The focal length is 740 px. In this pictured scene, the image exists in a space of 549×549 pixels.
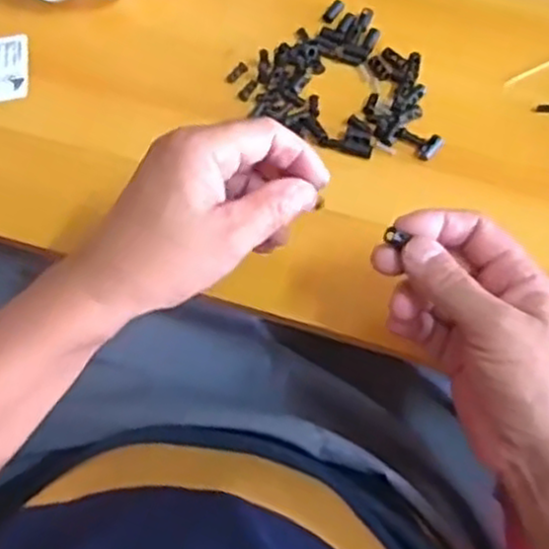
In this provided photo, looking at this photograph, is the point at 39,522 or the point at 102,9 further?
the point at 102,9

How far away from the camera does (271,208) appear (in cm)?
36.9

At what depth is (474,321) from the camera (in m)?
0.356

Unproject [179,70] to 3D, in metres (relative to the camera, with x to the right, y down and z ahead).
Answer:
(-0.069, -0.147, 0.519)

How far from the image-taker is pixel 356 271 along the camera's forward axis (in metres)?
0.466

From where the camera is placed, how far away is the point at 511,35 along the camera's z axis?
1.704ft

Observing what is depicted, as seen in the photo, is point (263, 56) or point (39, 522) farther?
point (263, 56)

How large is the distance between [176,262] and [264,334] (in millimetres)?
186

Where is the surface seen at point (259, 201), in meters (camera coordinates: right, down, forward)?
(-0.008, -0.037, 0.368)

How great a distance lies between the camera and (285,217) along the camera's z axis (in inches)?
14.91

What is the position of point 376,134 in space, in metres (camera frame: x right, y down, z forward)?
(0.069, -0.094, 0.493)

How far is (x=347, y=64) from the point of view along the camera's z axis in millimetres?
514

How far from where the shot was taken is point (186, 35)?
0.531 meters

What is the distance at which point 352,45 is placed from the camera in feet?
1.701

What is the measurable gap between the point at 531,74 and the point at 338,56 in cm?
13.6

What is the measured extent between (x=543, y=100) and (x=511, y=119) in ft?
0.090

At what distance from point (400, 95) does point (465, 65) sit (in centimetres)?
5.3

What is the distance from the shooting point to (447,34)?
51.9 centimetres

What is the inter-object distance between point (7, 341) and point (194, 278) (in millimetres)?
91

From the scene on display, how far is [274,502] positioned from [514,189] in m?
0.244
